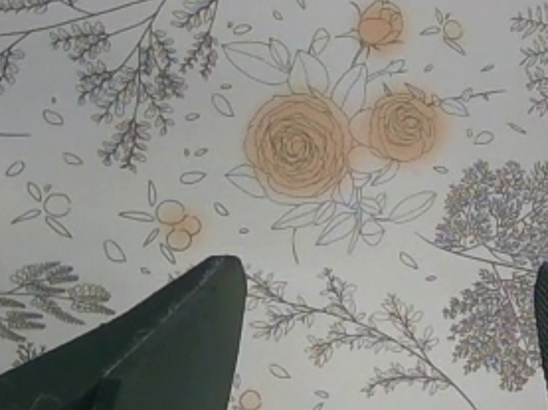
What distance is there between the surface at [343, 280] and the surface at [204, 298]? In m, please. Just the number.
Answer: 0.164
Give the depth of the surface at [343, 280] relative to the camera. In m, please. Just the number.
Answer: 0.286
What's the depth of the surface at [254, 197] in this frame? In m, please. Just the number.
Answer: 0.282
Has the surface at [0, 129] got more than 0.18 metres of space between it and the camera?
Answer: Yep
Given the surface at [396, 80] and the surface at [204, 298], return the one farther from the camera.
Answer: surface at [396, 80]
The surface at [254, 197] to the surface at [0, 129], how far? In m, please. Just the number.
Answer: 0.086
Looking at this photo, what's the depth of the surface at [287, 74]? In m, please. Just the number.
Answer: 0.285
